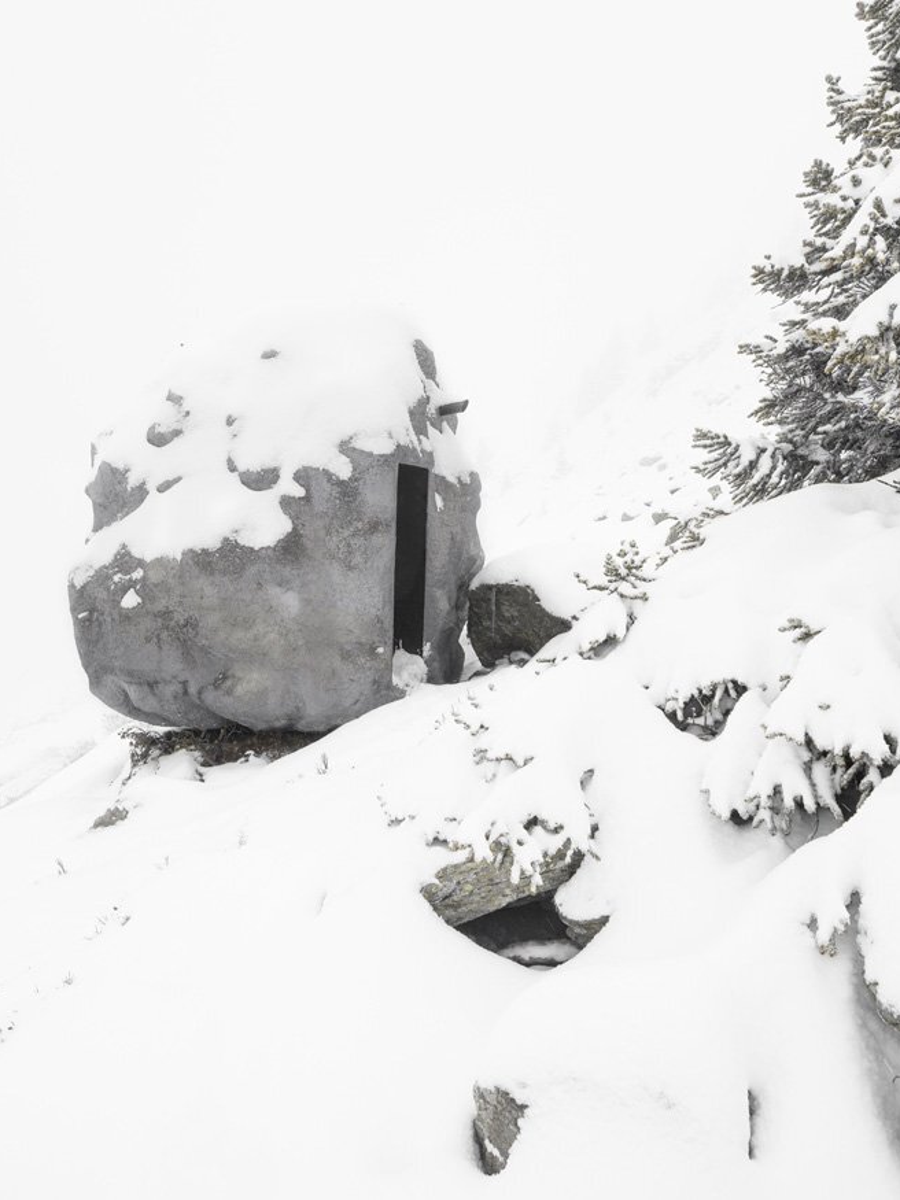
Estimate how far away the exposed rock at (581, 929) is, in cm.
392.4
